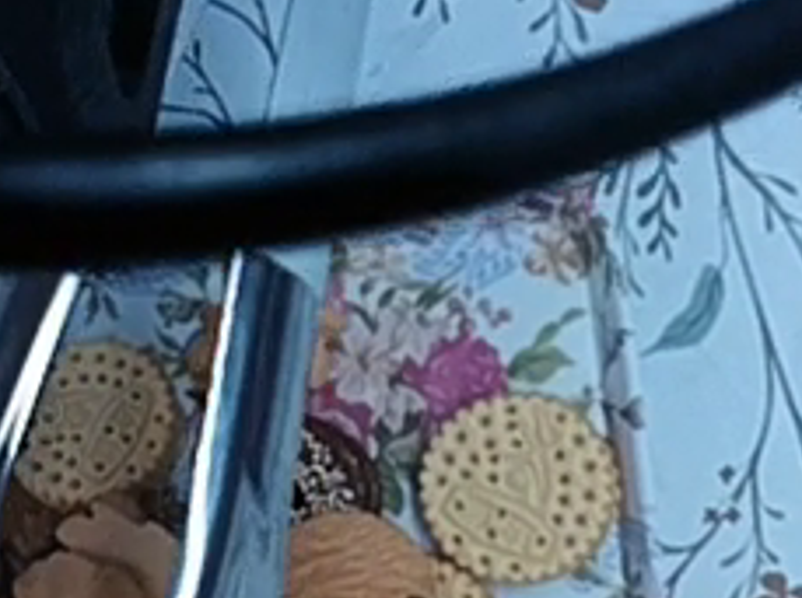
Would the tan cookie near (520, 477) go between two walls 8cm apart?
yes
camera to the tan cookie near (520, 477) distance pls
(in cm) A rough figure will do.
28cm
